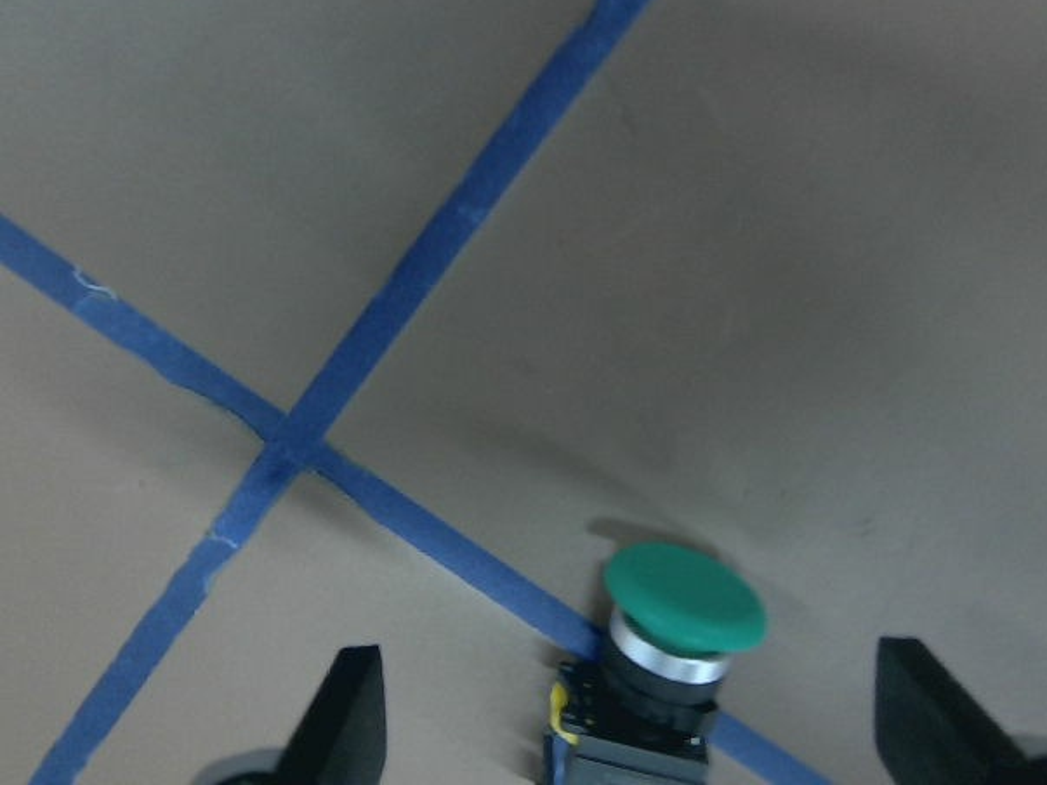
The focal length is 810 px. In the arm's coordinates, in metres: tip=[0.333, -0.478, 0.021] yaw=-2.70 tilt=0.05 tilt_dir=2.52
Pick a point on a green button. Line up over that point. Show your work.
Green button: at (688, 603)
Going straight down, the gripper lands at: (610, 590)
Gap right in the picture ≈ 0.019 m
Gap up in the picture ≈ -0.002 m
Picture right, in the arm's axes = (cos(yaw), sin(yaw)) = (cos(-2.70), sin(-2.70)) = (-0.904, -0.427)
Picture up, in the arm's axes = (-sin(yaw), cos(yaw)) = (0.427, -0.904)
Move = gap right × picture right + gap up × picture up = 0.019 × (-0.904, -0.427) + (-0.002) × (0.427, -0.904) = (-0.018, -0.006) m
New position = tip + move = (0.333, -0.478) + (-0.018, -0.006) = (0.315, -0.484) m
Distance to move = √((-0.018)² + (-0.006)²) = 0.019 m
Lined up already (within 0.02 m)? 0.019 < 0.02, so yes
